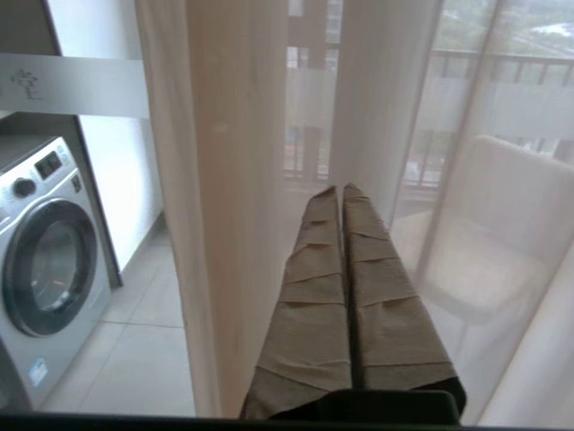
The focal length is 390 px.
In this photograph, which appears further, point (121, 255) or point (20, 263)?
point (121, 255)

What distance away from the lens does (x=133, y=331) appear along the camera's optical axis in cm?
161.9

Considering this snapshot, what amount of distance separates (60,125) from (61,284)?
552mm

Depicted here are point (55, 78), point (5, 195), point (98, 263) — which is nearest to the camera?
point (55, 78)

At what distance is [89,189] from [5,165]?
1.175 feet

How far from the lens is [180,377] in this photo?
1.460 meters

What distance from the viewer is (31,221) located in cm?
121.4

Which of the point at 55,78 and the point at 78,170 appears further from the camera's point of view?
the point at 78,170

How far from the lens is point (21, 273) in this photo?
1.182 m

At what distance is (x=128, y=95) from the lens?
1.625ft

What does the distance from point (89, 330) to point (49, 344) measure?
0.246 m

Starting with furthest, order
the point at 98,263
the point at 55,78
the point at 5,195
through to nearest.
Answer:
the point at 98,263 → the point at 5,195 → the point at 55,78

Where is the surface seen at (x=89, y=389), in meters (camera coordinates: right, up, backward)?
(-0.707, -0.630, -1.428)

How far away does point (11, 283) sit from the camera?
115.3cm

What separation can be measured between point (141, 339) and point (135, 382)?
0.187m

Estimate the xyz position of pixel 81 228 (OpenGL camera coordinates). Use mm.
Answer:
(-746, -51, -1453)

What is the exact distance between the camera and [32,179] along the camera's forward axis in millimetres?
1224

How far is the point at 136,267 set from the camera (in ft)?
6.242

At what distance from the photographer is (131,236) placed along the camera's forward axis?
6.215ft

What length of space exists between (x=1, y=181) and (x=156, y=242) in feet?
3.119

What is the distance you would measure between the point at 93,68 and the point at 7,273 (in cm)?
92.8

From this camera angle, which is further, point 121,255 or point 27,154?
point 121,255

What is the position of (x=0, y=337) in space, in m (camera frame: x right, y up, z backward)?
(-0.811, -0.348, -1.143)
